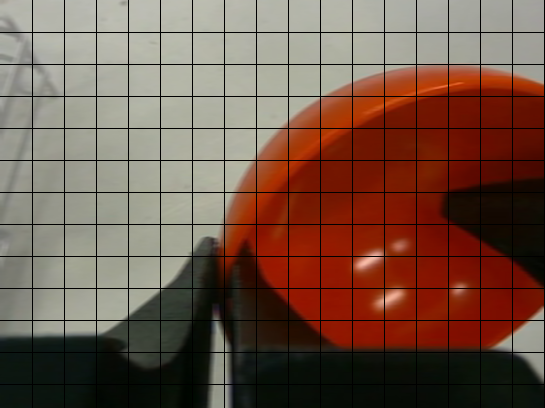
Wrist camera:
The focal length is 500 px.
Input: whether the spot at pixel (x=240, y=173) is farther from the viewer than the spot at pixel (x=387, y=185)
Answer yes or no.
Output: Yes.
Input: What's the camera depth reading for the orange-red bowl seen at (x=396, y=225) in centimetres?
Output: 18.5 centimeters.
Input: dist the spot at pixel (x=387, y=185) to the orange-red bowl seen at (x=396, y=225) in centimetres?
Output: 1.7 centimeters.
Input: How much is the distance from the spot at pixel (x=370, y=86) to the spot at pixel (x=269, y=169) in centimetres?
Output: 3.2 centimeters.
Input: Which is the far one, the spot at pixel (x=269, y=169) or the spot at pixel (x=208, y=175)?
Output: The spot at pixel (x=208, y=175).
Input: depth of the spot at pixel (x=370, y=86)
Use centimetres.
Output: 12.3 centimeters.
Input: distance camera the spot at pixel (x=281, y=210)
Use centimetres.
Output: 16.9 centimeters.
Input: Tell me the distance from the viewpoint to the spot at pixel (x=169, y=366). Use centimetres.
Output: 6.3 centimeters.
